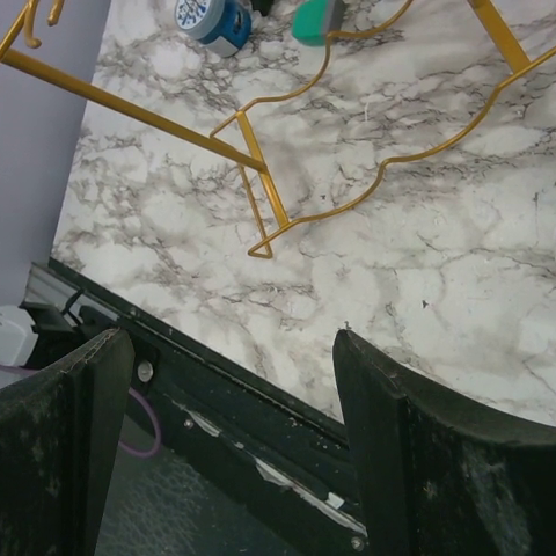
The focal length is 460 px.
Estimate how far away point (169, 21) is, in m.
0.66
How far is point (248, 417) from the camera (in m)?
0.52
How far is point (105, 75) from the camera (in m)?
0.75
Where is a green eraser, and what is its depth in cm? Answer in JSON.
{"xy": [317, 17], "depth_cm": 47.6}
